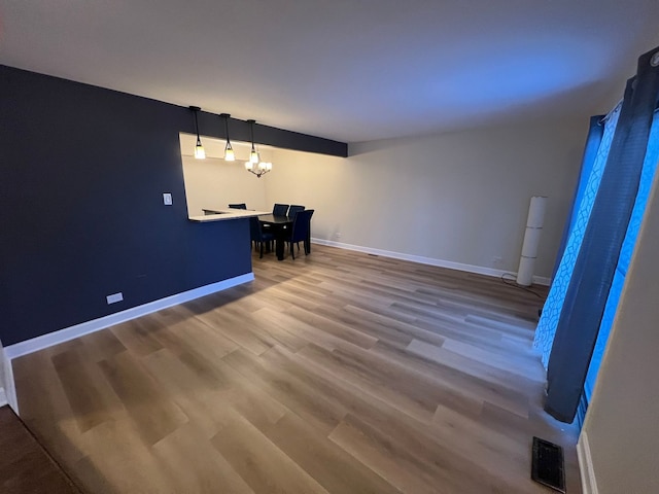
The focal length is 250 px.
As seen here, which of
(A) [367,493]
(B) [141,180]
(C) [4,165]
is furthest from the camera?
(B) [141,180]

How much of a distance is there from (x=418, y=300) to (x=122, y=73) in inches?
147

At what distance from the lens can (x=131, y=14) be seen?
1283 millimetres

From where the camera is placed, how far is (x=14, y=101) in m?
1.96

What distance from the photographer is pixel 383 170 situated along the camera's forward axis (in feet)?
16.5

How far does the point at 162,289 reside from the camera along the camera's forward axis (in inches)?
118

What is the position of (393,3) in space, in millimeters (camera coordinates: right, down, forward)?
(306, -1159, 1189)

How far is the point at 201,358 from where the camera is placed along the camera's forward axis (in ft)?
7.04

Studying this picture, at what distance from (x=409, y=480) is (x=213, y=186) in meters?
6.34

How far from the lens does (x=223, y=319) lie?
2781mm

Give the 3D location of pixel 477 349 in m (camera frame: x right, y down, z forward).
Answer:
(1.36, 0.94, 2.29)

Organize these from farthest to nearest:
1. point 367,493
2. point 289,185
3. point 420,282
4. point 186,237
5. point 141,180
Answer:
point 289,185 → point 420,282 → point 186,237 → point 141,180 → point 367,493

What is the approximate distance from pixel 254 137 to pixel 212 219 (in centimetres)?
135

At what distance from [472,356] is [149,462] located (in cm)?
238

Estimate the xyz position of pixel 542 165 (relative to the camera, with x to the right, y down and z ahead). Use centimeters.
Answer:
(301, -116, 354)

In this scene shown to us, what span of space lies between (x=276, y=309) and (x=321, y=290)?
783 mm

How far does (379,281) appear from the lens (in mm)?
3943

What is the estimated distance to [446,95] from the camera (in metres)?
2.42

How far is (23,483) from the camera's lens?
3.03 ft

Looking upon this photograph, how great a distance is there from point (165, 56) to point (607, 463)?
3299 millimetres

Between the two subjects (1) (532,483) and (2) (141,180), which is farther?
(2) (141,180)

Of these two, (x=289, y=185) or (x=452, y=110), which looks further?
(x=289, y=185)
